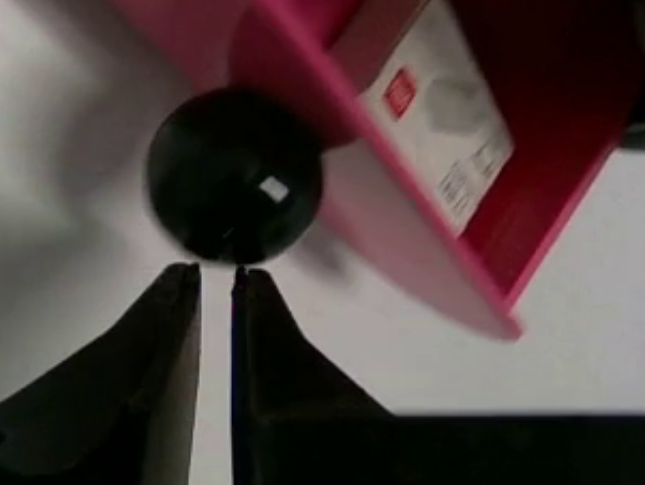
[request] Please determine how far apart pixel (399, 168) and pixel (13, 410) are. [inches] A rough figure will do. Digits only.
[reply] 3
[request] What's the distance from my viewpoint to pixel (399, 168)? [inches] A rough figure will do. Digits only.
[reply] 5
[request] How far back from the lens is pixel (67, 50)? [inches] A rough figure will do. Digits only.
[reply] 6
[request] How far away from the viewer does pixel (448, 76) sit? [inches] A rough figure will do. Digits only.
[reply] 7
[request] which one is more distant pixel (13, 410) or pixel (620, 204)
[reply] pixel (620, 204)
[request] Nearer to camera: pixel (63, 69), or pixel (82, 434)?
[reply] pixel (82, 434)
